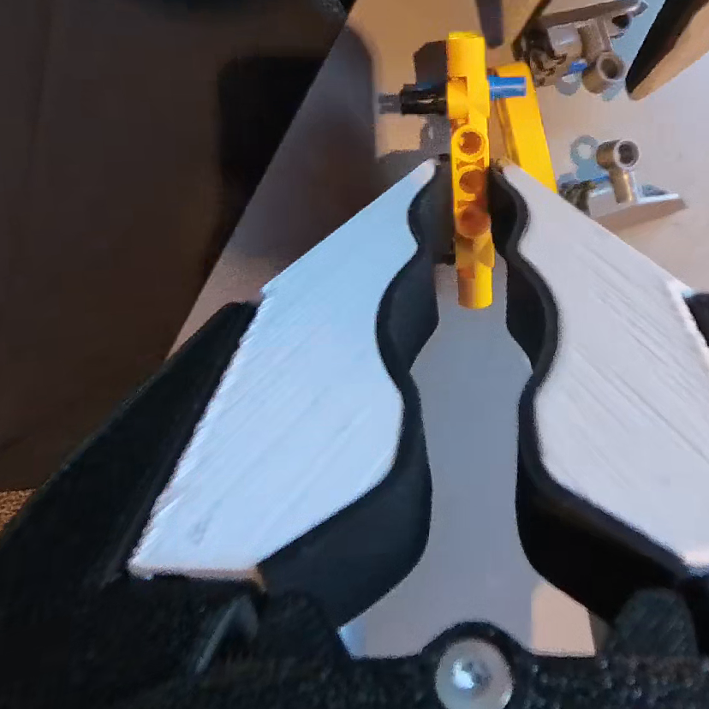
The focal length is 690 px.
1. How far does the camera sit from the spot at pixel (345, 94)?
Estimated at 0.162 metres.
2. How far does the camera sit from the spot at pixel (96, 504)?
Estimated at 0.078 metres.
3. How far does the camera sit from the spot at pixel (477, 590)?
Estimated at 0.190 metres.
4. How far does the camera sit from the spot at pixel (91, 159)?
Estimated at 0.266 metres.
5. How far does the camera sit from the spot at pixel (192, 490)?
Estimated at 0.078 metres.
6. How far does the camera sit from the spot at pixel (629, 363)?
Estimated at 0.082 metres.
